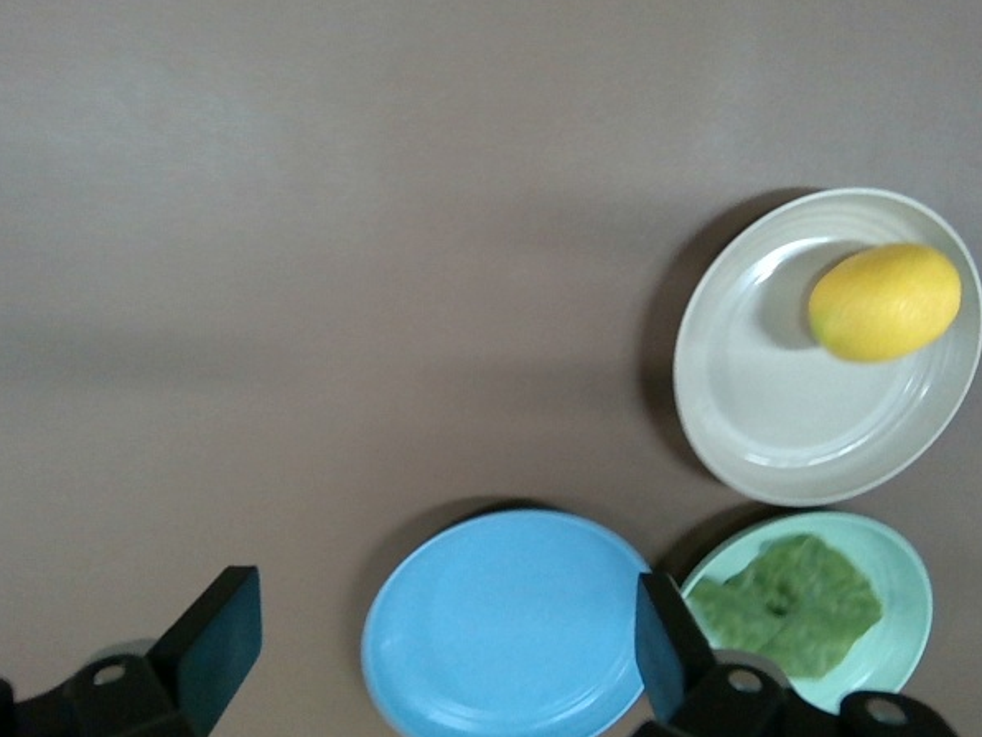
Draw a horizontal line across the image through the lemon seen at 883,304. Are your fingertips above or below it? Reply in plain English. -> The fingertips appear below the lemon seen at 883,304 in the image.
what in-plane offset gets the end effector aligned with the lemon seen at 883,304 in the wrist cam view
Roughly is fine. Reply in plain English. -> Go 0.22 metres to the right and 0.08 metres up.
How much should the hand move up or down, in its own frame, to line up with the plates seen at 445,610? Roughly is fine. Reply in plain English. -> The gripper's vertical error to the plates seen at 445,610, expressed in its own frame, is 0.13 metres down.
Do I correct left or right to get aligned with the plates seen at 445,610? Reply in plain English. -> Left, no doubt.
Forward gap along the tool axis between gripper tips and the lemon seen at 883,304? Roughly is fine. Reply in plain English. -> That'd be 0.18 metres.
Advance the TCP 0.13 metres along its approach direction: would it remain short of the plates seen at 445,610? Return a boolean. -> True
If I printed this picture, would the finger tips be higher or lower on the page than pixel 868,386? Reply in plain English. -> In the picture, the finger tips appear lower than pixel 868,386.
